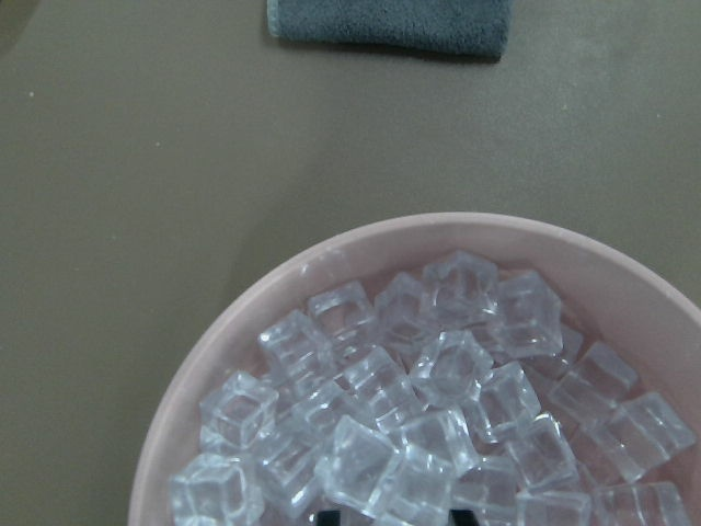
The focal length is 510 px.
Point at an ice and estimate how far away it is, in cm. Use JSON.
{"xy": [215, 492], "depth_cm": 17.4}
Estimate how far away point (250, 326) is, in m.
0.172
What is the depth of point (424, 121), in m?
0.260
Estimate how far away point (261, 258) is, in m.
0.258
